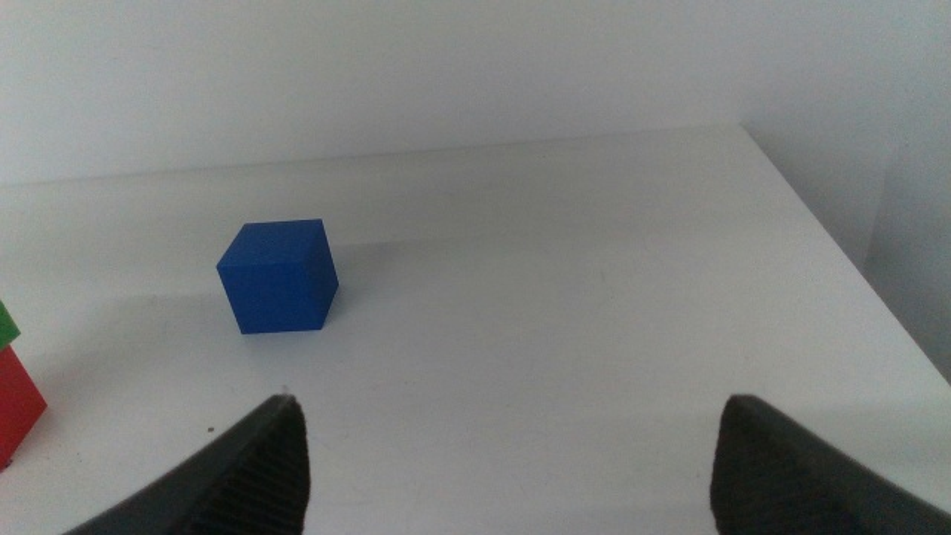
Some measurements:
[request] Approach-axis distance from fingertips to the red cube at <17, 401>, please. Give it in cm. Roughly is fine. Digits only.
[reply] 21
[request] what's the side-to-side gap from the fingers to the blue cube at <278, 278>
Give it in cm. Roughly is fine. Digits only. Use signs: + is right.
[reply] -12
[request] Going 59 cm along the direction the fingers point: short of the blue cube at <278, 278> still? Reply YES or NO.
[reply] NO.
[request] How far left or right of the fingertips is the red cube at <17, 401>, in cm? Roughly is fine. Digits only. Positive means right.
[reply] -25
